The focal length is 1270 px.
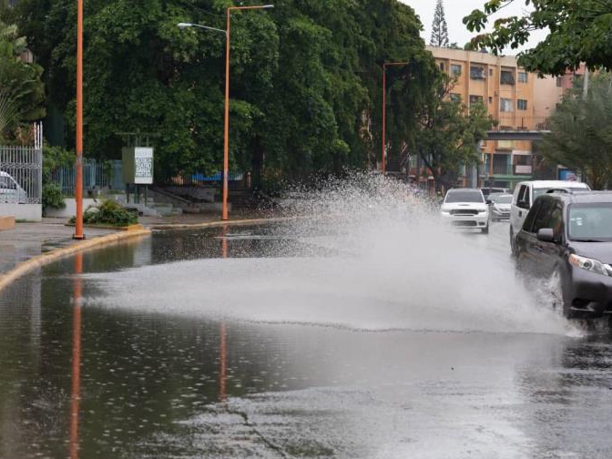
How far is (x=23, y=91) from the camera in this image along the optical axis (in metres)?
51.5

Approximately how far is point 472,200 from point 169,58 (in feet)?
60.2

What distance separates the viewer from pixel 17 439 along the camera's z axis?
7.85 metres

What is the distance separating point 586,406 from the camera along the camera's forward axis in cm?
899

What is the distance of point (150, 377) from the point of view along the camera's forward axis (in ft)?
34.2

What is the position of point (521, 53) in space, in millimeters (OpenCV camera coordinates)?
(4453, -3644, 26257)

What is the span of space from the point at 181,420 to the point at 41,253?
17998 millimetres

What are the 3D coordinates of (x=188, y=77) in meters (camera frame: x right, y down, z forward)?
(-5.09, -6.55, 55.12)

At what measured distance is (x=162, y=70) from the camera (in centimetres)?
5614

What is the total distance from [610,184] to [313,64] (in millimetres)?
17826

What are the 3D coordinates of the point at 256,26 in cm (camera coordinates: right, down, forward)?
(-208, -848, 5340)

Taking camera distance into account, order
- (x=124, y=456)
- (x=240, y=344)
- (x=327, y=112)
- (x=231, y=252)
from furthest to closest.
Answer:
(x=327, y=112) → (x=231, y=252) → (x=240, y=344) → (x=124, y=456)

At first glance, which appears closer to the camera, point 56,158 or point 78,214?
point 78,214

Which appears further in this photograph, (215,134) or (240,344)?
(215,134)

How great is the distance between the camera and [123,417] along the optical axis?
28.3ft

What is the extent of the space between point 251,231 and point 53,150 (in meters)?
10.8

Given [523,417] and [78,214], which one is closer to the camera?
[523,417]

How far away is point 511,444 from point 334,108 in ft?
182

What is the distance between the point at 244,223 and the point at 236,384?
39.8 metres

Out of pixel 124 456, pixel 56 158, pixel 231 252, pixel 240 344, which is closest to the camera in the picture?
pixel 124 456

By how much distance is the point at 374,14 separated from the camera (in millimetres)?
69500

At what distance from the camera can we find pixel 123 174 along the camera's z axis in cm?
5035

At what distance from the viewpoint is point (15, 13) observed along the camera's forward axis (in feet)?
199
